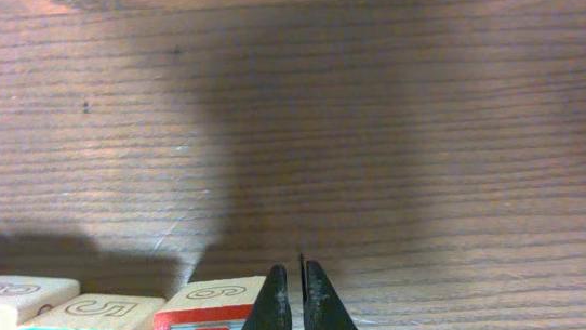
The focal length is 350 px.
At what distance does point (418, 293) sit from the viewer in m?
0.12

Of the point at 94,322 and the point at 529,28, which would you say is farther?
the point at 529,28

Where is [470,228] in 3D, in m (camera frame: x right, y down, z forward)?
(0.063, 0.023, 0.124)

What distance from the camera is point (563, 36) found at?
0.427 feet

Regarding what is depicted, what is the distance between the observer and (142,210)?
12.3 cm

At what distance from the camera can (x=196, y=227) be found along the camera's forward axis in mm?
122

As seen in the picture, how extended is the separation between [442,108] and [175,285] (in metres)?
0.11

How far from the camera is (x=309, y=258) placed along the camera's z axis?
12.2 cm

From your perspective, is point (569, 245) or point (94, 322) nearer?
point (94, 322)

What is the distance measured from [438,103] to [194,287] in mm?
106

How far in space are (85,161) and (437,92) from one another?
0.13 meters

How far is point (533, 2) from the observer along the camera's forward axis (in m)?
0.13

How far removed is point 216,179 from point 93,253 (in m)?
0.05

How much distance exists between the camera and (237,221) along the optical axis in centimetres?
12.3

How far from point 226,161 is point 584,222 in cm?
12.9

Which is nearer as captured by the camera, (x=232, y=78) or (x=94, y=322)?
(x=94, y=322)

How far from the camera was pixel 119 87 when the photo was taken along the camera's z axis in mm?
126

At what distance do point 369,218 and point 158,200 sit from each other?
0.07 meters

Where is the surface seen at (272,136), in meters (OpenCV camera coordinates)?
(-0.007, -0.010, 0.125)

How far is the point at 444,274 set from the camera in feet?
0.40

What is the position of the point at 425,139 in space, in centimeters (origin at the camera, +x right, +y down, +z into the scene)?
(4.7, -0.9, 12.6)
